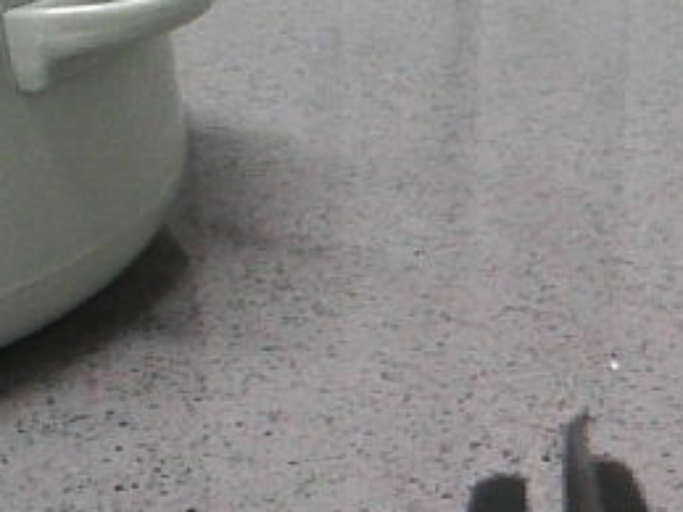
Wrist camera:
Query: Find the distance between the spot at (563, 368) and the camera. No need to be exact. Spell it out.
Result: forty-three centimetres
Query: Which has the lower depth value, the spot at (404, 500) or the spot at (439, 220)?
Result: the spot at (404, 500)
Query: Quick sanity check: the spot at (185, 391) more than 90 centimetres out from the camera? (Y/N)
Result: N
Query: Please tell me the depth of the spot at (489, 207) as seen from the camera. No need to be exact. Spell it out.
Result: fifty-three centimetres
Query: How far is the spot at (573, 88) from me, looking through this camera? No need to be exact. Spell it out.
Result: sixty-four centimetres
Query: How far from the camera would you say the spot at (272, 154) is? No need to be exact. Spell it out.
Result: fifty-eight centimetres
